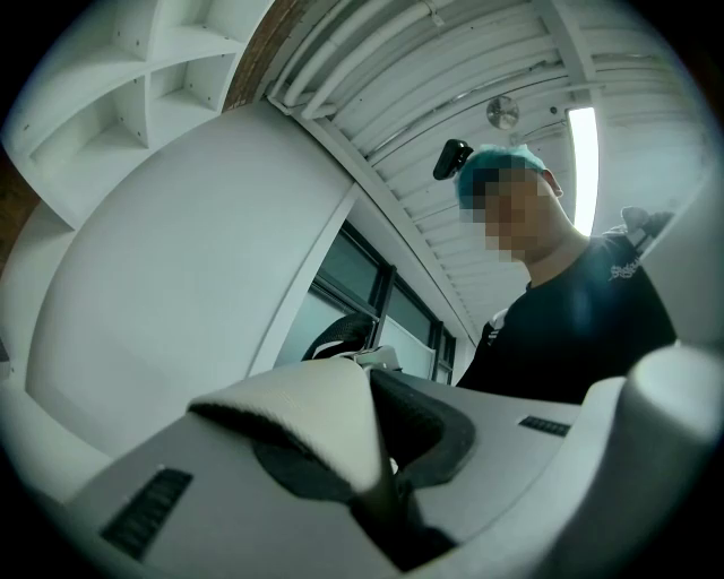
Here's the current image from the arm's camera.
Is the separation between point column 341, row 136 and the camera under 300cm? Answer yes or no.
yes
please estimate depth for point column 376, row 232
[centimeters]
172.6cm
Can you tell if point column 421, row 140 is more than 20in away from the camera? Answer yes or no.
yes
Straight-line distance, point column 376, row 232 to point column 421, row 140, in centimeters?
94.3cm
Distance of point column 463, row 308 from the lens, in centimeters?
299.4cm
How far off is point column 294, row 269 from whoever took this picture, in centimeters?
90.1cm
